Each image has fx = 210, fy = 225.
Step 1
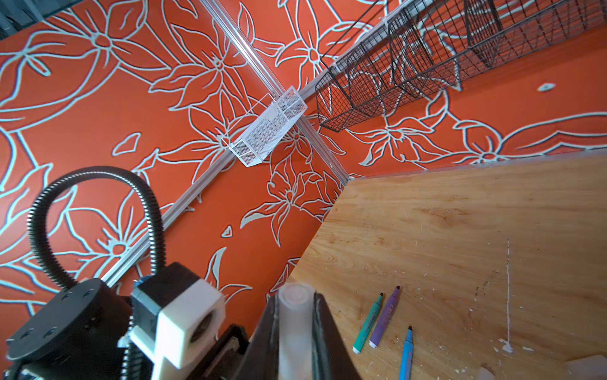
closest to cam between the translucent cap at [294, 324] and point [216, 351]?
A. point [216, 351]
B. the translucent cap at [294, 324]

B

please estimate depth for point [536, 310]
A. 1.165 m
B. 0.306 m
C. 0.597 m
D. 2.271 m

B

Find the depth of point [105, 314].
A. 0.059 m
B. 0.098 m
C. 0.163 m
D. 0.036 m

C

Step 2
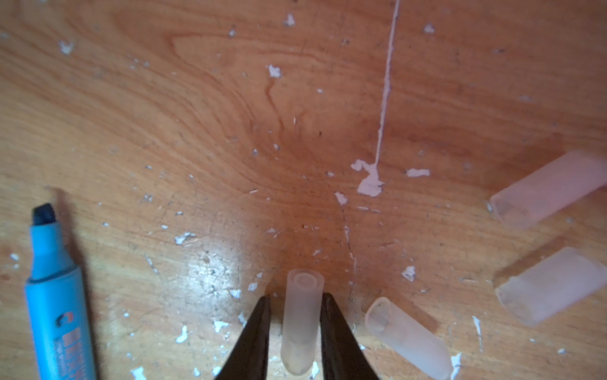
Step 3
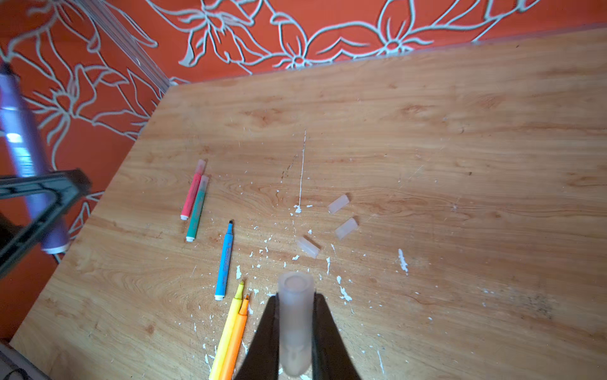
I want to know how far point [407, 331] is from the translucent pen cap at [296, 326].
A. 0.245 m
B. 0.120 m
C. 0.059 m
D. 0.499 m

A

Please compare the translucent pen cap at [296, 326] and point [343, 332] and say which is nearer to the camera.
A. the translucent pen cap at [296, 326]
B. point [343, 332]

A

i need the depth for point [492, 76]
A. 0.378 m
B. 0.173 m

A

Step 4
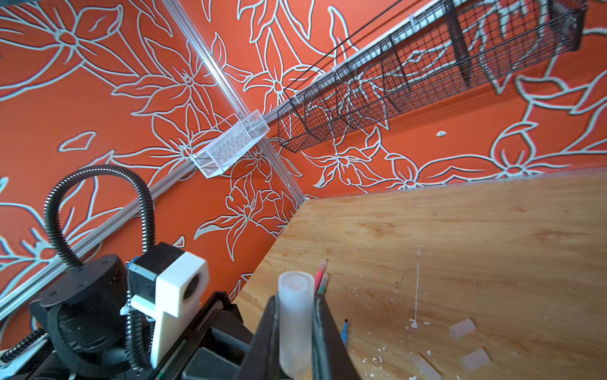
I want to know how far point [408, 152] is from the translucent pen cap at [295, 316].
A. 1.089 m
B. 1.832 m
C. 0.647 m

C

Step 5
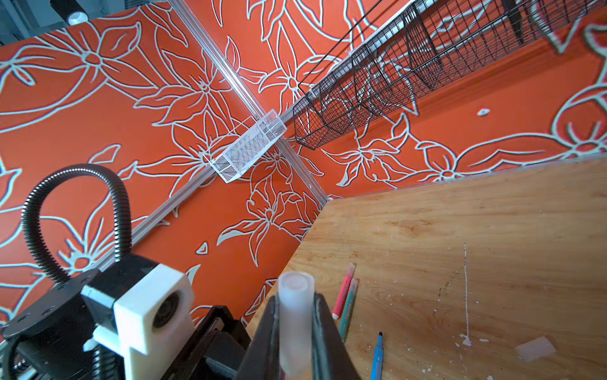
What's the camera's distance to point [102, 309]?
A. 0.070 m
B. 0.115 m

B

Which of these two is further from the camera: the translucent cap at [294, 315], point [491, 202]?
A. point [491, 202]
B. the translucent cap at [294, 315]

A

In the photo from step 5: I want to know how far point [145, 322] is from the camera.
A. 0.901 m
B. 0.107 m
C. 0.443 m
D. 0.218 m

B

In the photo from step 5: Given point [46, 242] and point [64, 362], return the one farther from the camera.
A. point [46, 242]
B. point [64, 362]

A

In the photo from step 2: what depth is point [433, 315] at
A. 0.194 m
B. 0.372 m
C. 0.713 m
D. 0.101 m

D

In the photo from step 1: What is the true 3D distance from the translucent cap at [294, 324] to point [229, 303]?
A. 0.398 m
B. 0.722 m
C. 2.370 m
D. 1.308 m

B

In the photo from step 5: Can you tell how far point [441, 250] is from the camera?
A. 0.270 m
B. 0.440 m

B

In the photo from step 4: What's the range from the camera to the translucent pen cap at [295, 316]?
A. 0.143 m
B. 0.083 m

B

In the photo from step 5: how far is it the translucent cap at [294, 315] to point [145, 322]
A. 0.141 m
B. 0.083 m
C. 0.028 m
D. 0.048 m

B

